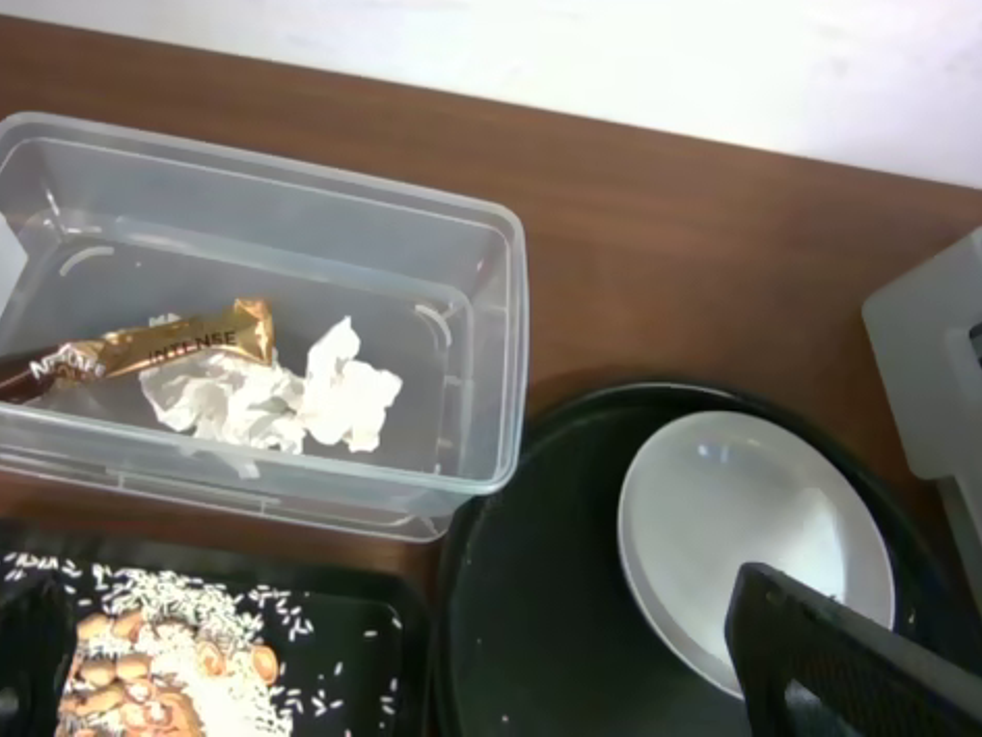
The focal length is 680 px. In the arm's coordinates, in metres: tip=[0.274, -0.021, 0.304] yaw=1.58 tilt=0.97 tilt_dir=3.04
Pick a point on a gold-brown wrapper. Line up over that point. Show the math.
Gold-brown wrapper: pixel (79, 362)
Spot straight below the gripper: (308, 701)
Gap right in the picture ≈ -0.148 m
Gap up in the picture ≈ 0.174 m
Picture right, in the arm's axes = (cos(yaw), sin(yaw)) = (cos(1.58), sin(1.58)) = (-0.009, 1.000)
Picture up, in the arm's axes = (-sin(yaw), cos(yaw)) = (-1.000, -0.009)
Move = gap right × picture right + gap up × picture up = -0.148 × (-0.009, 1.000) + 0.174 × (-1.000, -0.009) = (-0.173, -0.150) m
Goal = tip + move = (0.274, -0.021) + (-0.173, -0.150) = (0.101, -0.171) m
Distance to move = √((-0.173)² + (-0.150)²) = 0.229 m
Lined up before moving (within 0.02 m)? 0.229 ≥ 0.02, so no
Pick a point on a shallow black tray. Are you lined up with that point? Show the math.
Shallow black tray: pixel (356, 601)
Spot straight below the gripper: (308, 701)
Gap right in the picture ≈ 0.023 m
Gap up in the picture ≈ 0.054 m
Picture right, in the arm's axes = (cos(yaw), sin(yaw)) = (cos(1.58), sin(1.58)) = (-0.009, 1.000)
Picture up, in the arm's axes = (-sin(yaw), cos(yaw)) = (-1.000, -0.009)
Move = gap right × picture right + gap up × picture up = 0.023 × (-0.009, 1.000) + 0.054 × (-1.000, -0.009) = (-0.054, 0.023) m
Goal = tip + move = (0.274, -0.021) + (-0.054, 0.023) = (0.220, 0.002) m
Distance to move = √((-0.054)² + 0.023²) = 0.059 m
Lined up (within 0.02 m)? 0.059 ≥ 0.02, so no
